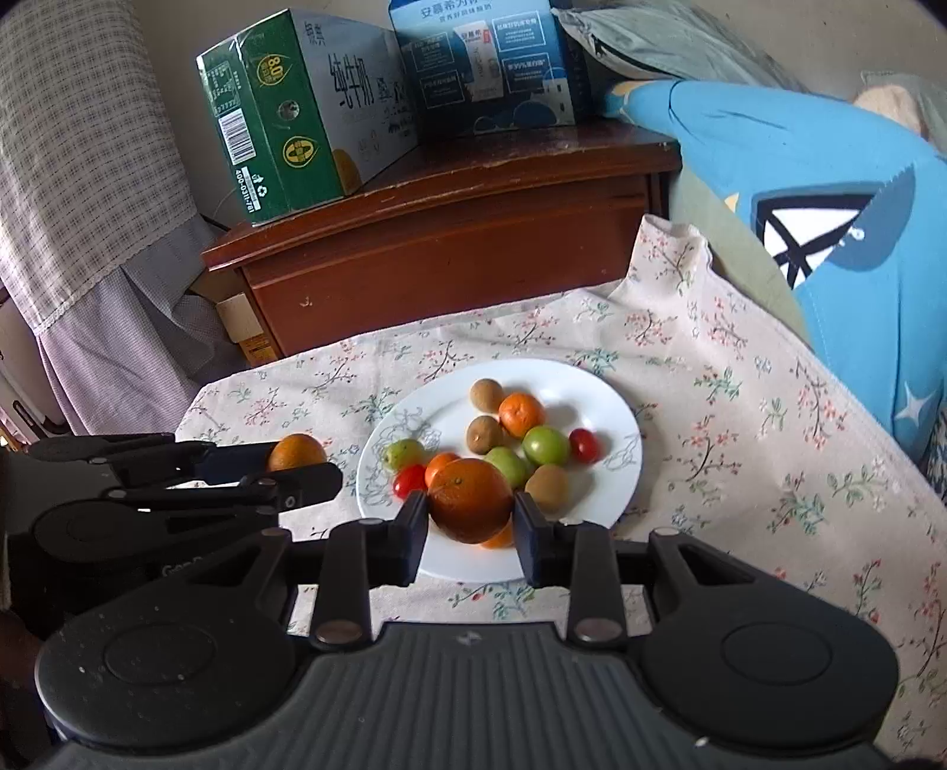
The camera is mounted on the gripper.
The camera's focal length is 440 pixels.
**How wide is the orange seen at (468, 496) from the gripper's point of view? (Unit: cm) Return JSON.**
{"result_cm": 2.8}

**Of the orange seen at (468, 496) and the small brown round fruit seen at (485, 434), which is a longer way from the camera? Return JSON.**
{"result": "small brown round fruit"}

**Depth to the white plate seen at (435, 415), please. (Unit: cm) Return JSON.**
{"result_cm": 36.5}

